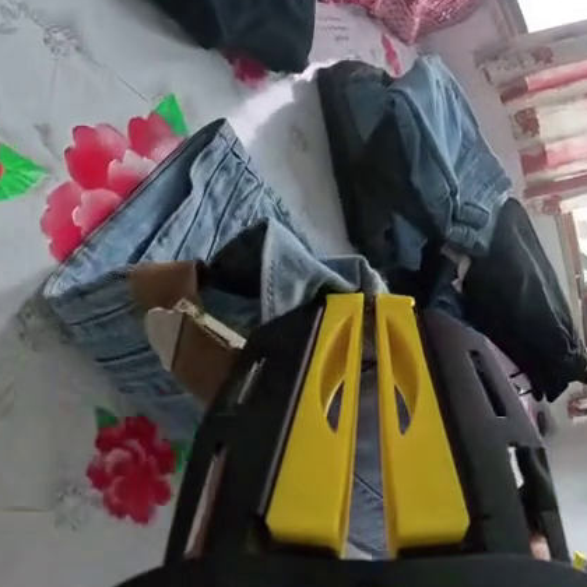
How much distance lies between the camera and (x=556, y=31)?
3.561ft

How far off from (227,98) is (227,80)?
27mm

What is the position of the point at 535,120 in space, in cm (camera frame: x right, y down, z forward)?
(100.9, -76.2, 136.8)

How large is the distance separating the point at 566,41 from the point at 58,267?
172.6 centimetres

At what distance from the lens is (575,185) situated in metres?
1.38

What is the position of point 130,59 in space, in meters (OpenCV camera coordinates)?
(-0.164, -0.217, 0.325)

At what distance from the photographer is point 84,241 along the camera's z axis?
275 mm

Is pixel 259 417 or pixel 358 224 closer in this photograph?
pixel 259 417

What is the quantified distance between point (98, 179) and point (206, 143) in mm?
101

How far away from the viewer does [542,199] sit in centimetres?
151.1

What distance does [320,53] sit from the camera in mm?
642

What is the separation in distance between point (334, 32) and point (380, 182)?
1.359 feet

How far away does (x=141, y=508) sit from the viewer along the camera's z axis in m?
0.26

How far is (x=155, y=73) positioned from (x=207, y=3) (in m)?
0.09

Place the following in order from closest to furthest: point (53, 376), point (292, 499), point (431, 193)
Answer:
point (292, 499) → point (53, 376) → point (431, 193)

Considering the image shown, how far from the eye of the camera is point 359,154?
565 mm

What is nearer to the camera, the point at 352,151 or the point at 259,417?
the point at 259,417

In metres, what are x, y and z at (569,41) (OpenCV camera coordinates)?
(1.005, -0.999, 1.065)

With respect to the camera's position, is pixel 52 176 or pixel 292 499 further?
pixel 52 176

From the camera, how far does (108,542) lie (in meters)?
0.23

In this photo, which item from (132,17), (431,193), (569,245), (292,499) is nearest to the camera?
(292,499)

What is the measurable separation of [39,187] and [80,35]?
15.1 cm

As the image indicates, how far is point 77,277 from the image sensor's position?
25.4 cm
